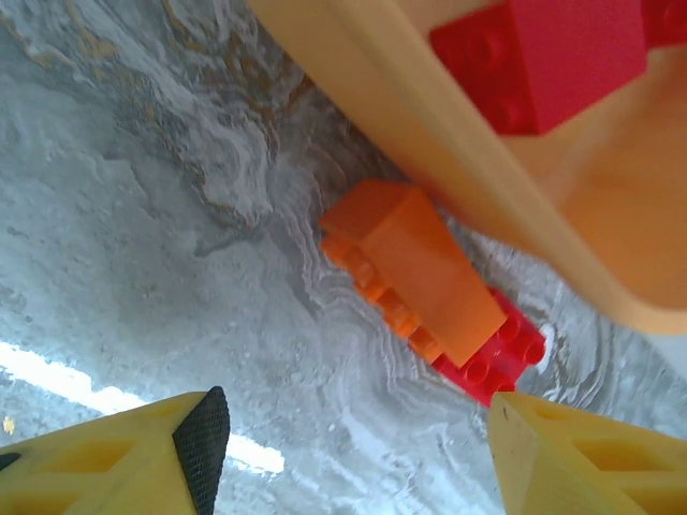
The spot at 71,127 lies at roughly 9.4 cm from the camera.
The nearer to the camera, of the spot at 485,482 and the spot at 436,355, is the spot at 436,355.
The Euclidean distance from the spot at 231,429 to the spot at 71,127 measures 9.2 cm.
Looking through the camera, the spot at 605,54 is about 10.2 cm away.
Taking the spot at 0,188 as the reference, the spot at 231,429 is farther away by 3.5 cm.
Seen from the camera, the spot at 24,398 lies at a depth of 10.3 cm.
